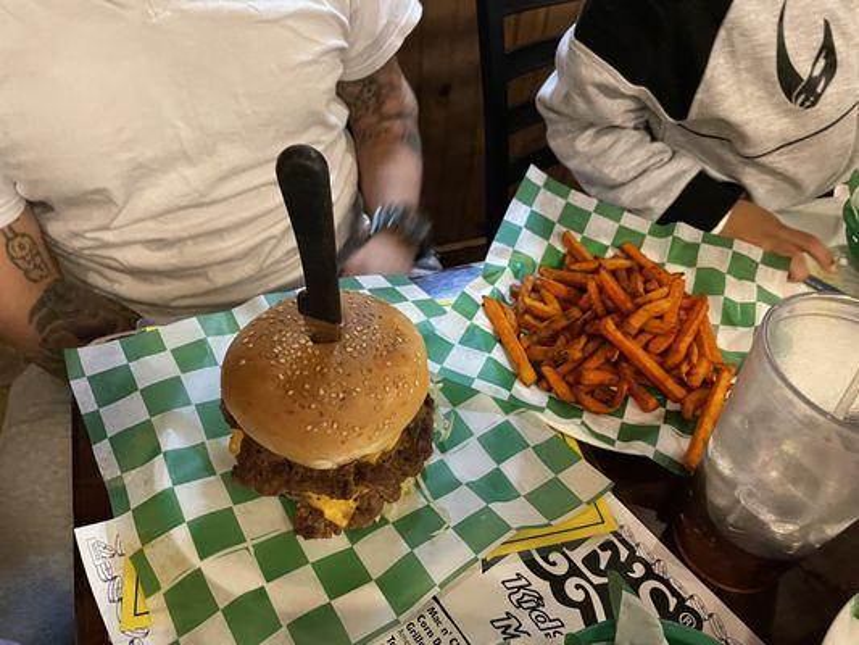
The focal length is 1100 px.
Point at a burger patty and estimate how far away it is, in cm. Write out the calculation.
Location: (339, 478)
Edges: (234, 479), (427, 458)
Span in pixels = √((427 - 234)² + (479 - 458)²) = 194 px
True span ≈ 11.5 cm
Depth = focal length · true span / span in pixels = 1100 · 11.5 / 194 = 65.2 cm
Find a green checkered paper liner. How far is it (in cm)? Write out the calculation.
Location: (601, 234)
Edges: (437, 324), (795, 289)
Span in pixels = √((795 - 437)² + (324 - 289)²) = 360 px
True span ≈ 26.2 cm
Depth = focal length · true span / span in pixels = 1100 · 26.2 / 360 = 80.1 cm
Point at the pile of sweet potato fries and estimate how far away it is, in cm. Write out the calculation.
Location: (616, 337)
Edges: (484, 299), (729, 386)
Span in pixels = √((729 - 484)² + (386 - 299)²) = 260 px
True span ≈ 17.6 cm
Depth = focal length · true span / span in pixels = 1100 · 17.6 / 260 = 74.5 cm
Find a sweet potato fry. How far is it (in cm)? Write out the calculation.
Location: (708, 416)
Edges: (688, 468), (730, 365)
Span in pixels = √((730 - 688)² + (468 - 365)²) = 111 px
True span ≈ 7.0 cm
Depth = focal length · true span / span in pixels = 1100 · 7.0 / 111 = 69.4 cm
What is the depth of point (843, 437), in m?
0.56
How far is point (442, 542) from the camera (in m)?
0.65
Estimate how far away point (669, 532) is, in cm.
65.7
